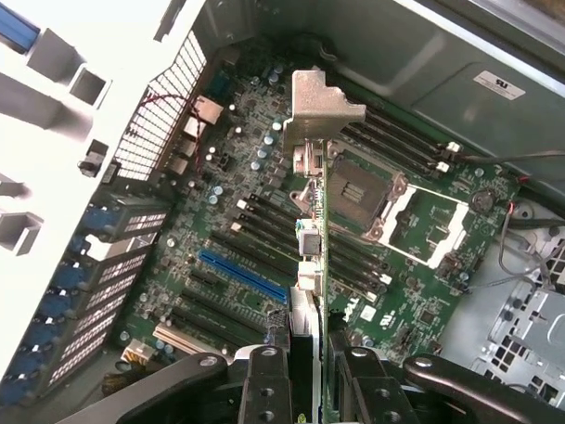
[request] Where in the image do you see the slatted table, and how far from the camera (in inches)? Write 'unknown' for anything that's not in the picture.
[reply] unknown
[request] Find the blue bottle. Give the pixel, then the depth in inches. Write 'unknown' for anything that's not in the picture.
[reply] unknown
